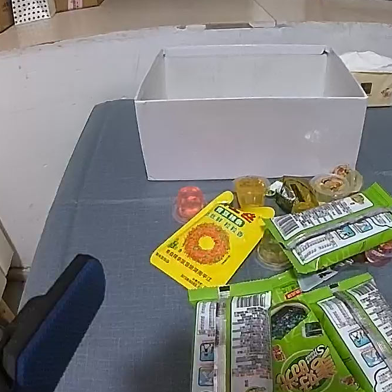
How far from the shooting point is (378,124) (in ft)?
1.855

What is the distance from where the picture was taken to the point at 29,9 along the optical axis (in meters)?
0.816

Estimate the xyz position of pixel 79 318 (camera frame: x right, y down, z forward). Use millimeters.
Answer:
(-34, 35, 97)

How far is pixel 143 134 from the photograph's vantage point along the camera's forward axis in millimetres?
447

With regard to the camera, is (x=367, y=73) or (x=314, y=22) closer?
(x=367, y=73)

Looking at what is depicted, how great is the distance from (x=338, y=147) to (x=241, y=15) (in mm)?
418

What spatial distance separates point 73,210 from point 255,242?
23.8 centimetres

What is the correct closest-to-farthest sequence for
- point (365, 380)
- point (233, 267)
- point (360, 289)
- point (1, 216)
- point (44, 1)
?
point (365, 380), point (360, 289), point (233, 267), point (44, 1), point (1, 216)

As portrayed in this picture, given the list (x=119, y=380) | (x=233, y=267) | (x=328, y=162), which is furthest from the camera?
(x=328, y=162)

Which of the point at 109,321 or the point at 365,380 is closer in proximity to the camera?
the point at 365,380

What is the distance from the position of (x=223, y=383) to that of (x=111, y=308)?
0.140 meters

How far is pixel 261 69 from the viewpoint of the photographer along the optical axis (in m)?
0.577

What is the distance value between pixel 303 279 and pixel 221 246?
9.2 cm

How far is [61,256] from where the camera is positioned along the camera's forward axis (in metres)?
0.403

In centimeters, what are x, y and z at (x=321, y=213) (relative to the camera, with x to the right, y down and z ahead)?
(12.7, 1.9, 35.7)

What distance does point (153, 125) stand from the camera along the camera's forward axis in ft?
1.430

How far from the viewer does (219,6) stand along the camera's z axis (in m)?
0.771

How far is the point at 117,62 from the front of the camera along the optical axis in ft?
2.215

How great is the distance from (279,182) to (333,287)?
6.25 inches

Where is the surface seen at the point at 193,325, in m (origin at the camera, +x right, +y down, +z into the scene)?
(-0.006, 0.122, 0.329)

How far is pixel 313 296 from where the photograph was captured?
12.86 inches

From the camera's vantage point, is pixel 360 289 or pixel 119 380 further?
pixel 360 289

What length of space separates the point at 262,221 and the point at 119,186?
8.09 inches
